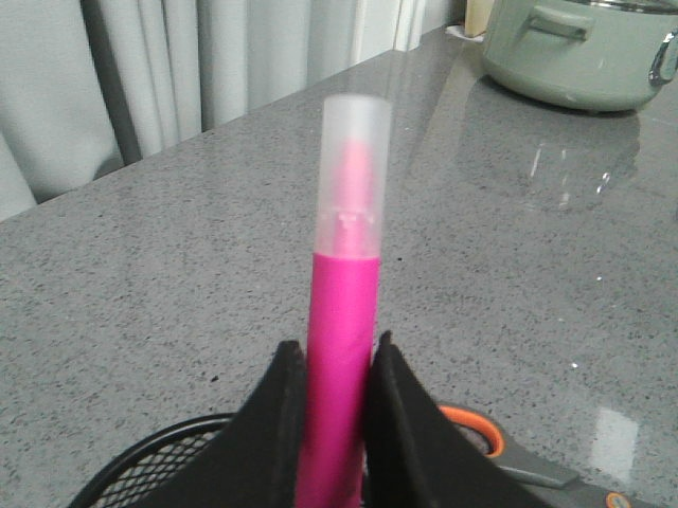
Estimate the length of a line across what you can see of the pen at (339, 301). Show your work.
True size ≈ 1.3 cm
Edge pixels: (310, 300), (376, 304)
Size in pixels = √((376 − 310)² + (304 − 300)²) = 66 px
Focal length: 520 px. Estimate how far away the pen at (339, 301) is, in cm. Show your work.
Depth = focal length × true size / size in pixels = 520 × 1.3 / 66 = 10.2 cm
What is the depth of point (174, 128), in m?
0.511
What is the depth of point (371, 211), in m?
0.104
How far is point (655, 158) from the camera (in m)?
0.598
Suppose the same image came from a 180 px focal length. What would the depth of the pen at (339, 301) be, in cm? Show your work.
Depth = focal length × true size / size in pixels = 180 × 1.3 / 66 = 3.5 cm
